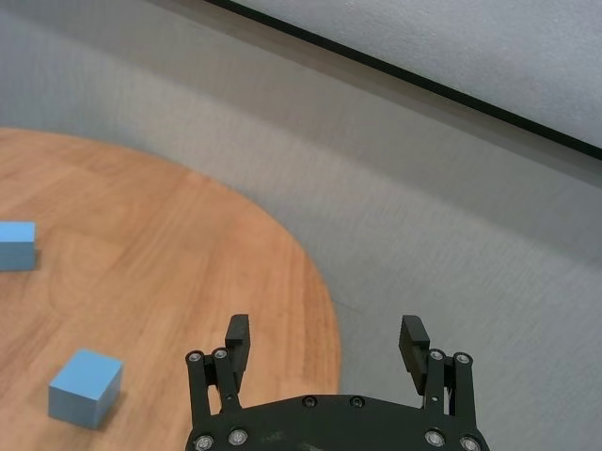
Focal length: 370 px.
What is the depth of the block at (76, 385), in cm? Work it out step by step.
Real size ~ 4.1 cm
Edges: (54, 378), (116, 399)
Size in pixels = sqrt((116 - 54)**2 + (399 - 378)**2) = 65 px
Distance = focal length * real size / size in pixels = 370 * 4.1 / 65 = 23.3 cm
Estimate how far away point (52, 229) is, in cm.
36.3
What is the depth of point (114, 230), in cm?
39.3
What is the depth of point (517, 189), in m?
0.471
